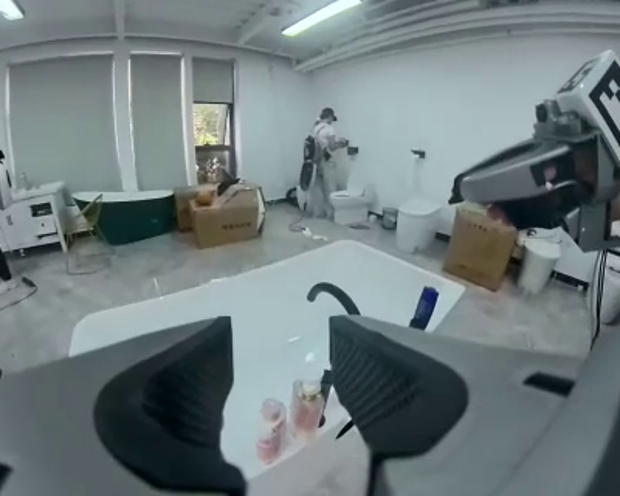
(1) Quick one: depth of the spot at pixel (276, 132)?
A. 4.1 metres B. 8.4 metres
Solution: A. 4.1 metres
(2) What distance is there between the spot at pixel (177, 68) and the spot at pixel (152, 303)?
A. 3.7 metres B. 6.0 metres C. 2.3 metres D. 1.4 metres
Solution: A. 3.7 metres
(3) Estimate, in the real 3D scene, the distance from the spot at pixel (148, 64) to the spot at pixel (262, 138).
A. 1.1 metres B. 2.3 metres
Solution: B. 2.3 metres
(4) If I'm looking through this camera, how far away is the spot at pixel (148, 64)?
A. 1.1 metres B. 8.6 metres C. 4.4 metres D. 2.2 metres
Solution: D. 2.2 metres
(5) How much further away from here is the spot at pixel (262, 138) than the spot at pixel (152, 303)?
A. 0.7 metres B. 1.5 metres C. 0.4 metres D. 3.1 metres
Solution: D. 3.1 metres
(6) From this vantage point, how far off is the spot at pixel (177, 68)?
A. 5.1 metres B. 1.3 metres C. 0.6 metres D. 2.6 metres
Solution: D. 2.6 metres
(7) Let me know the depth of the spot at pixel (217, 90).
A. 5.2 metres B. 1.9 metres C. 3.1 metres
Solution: C. 3.1 metres
